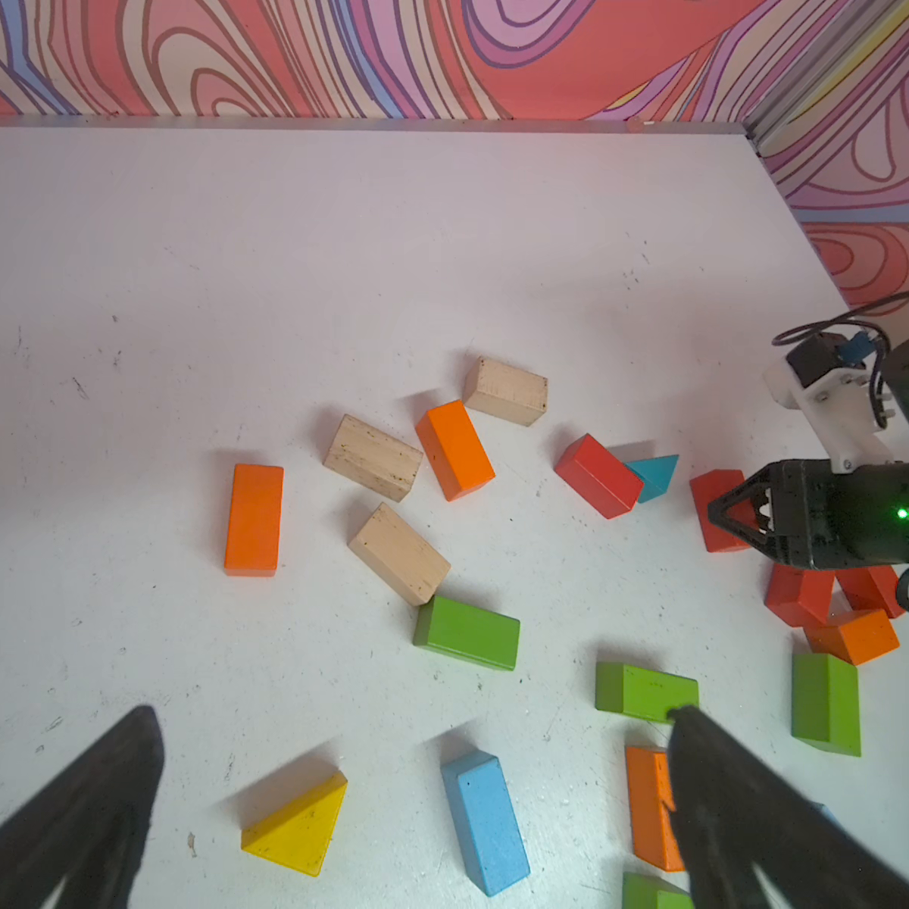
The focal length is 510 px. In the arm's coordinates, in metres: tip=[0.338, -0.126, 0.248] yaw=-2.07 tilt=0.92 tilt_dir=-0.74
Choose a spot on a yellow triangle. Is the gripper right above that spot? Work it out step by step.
Yellow triangle: pixel (291, 838)
Where the gripper would land: (290, 703)
Offset right in the image ≈ 0.003 m
Offset up in the image ≈ -0.058 m
Image right, in the arm's axes = (cos(yaw), sin(yaw)) = (cos(-2.07), sin(-2.07)) = (-0.479, -0.878)
Image up, in the arm's axes = (-sin(yaw), cos(yaw)) = (0.878, -0.479)
Move = offset right × image right + offset up × image up = 0.003 × (-0.479, -0.878) + (-0.058) × (0.878, -0.479) = (-0.052, 0.025) m
New position = tip + move = (0.338, -0.126) + (-0.052, 0.025) = (0.286, -0.101) m
Length of the move = √((-0.052)² + 0.025²) = 0.058 m
Lined up (within 0.02 m)? 0.058 ≥ 0.02, so no
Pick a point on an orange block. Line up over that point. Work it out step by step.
Orange block: pixel (255, 513)
Where the gripper would land: (290, 703)
Offset right in the image ≈ -0.031 m
Offset up in the image ≈ 0.097 m
Image right, in the arm's axes = (cos(yaw), sin(yaw)) = (cos(-2.07), sin(-2.07)) = (-0.479, -0.878)
Image up, in the arm's axes = (-sin(yaw), cos(yaw)) = (0.878, -0.479)
Move = offset right × image right + offset up × image up = -0.031 × (-0.479, -0.878) + 0.097 × (0.878, -0.479) = (0.100, -0.019) m
New position = tip + move = (0.338, -0.126) + (0.100, -0.019) = (0.438, -0.145) m
Length of the move = √(0.100² + (-0.019)²) = 0.102 m
Lined up to begin with (within 0.02 m)? 0.102 ≥ 0.02, so no
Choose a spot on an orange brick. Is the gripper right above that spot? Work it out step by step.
Orange brick: pixel (649, 787)
Where the gripper would land: (290, 703)
Offset right in the image ≈ 0.228 m
Offset up in the image ≈ -0.048 m
Image right, in the arm's axes = (cos(yaw), sin(yaw)) = (cos(-2.07), sin(-2.07)) = (-0.479, -0.878)
Image up, in the arm's axes = (-sin(yaw), cos(yaw)) = (0.878, -0.479)
Move = offset right × image right + offset up × image up = 0.228 × (-0.479, -0.878) + (-0.048) × (0.878, -0.479) = (-0.151, -0.177) m
New position = tip + move = (0.338, -0.126) + (-0.151, -0.177) = (0.187, -0.303) m
Length of the move = √((-0.151)² + (-0.177)²) = 0.233 m
Lined up (within 0.02 m)? 0.233 ≥ 0.02, so no
